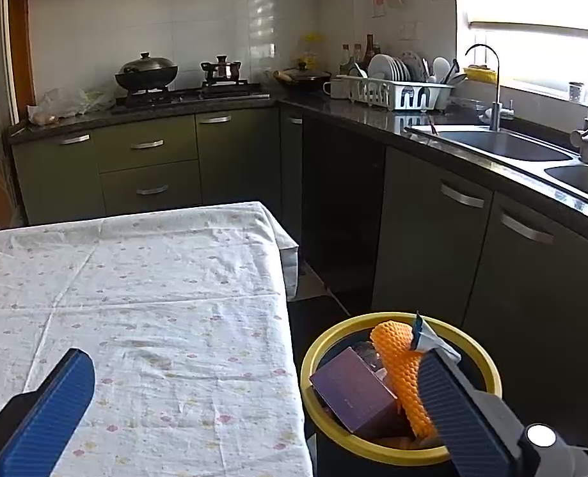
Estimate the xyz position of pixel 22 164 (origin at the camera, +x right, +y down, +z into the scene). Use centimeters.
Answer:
(-119.9, -34.3, 143.3)

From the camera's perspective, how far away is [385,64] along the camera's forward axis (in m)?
1.520

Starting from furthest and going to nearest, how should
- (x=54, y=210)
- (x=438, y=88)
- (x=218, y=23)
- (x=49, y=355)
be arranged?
(x=218, y=23), (x=54, y=210), (x=438, y=88), (x=49, y=355)

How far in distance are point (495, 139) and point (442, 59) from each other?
1.458ft

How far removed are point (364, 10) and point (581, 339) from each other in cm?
184.0

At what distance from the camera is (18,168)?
1431 mm

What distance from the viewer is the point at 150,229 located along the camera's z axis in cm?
62.1

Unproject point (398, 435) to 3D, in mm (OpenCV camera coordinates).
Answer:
(109, 196, 350)

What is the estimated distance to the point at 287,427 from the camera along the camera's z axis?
299 millimetres

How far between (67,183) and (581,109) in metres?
2.010

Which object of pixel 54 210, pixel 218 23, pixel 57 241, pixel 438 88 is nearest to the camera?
pixel 57 241

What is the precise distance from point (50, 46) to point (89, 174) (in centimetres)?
86.9

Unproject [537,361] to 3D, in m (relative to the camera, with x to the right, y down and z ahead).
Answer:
(0.480, 0.233, 0.635)

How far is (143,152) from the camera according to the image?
1634 millimetres

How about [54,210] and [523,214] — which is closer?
[523,214]

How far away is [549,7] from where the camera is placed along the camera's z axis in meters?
0.944

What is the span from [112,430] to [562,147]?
1315mm

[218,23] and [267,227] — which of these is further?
[218,23]

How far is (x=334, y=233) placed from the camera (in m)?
1.462

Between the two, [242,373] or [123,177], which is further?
[123,177]

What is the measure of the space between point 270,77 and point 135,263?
1.897 metres

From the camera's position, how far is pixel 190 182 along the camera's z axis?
5.781 ft

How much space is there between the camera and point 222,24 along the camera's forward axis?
196.5cm
